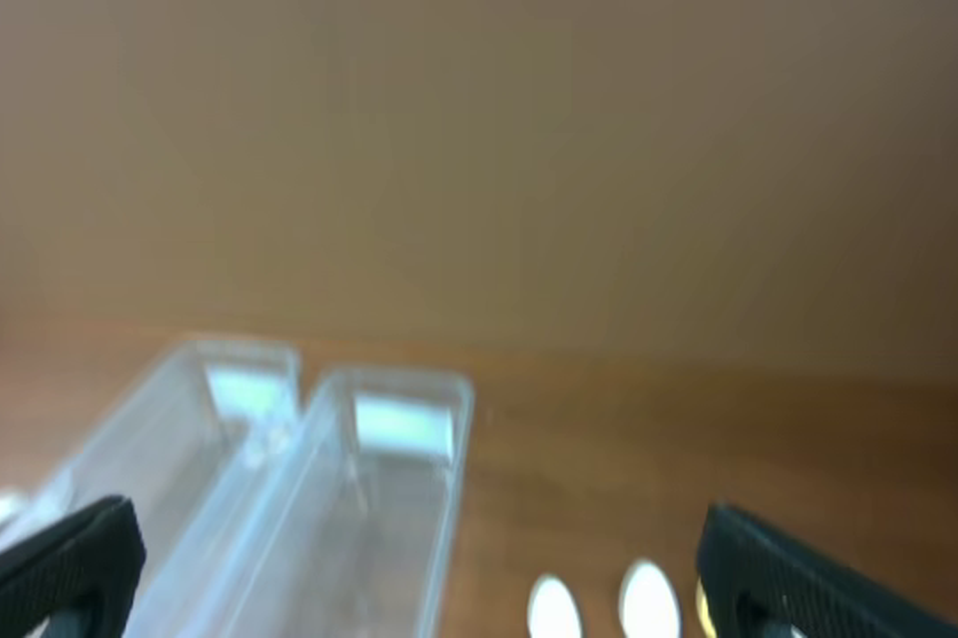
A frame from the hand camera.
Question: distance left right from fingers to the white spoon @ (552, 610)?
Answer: Right: 93 mm

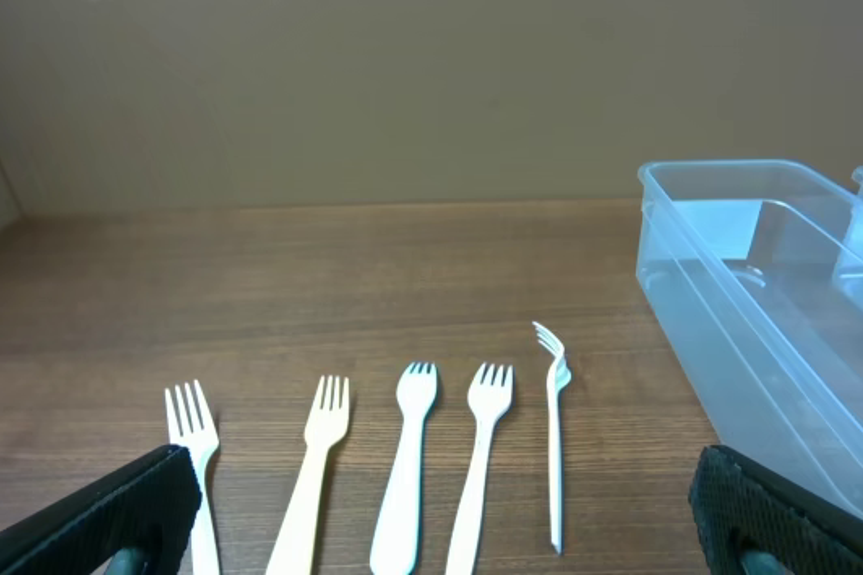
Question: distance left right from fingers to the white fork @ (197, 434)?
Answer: Left: 156 mm

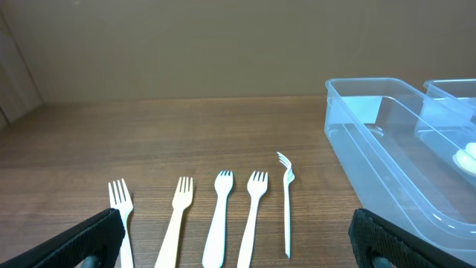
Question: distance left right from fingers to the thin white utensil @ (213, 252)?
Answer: Left: 26 mm

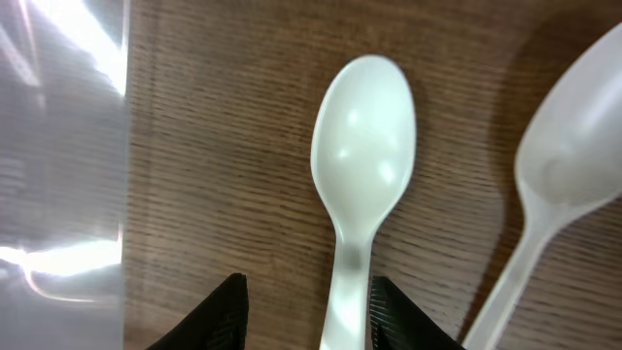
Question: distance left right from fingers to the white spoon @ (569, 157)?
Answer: Right: 78 mm

